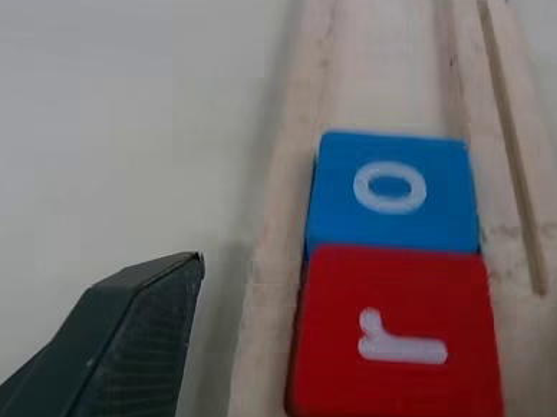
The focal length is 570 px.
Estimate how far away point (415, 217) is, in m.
0.10
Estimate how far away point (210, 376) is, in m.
0.10
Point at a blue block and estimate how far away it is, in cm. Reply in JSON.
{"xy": [386, 191], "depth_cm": 10.7}
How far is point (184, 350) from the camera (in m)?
0.09
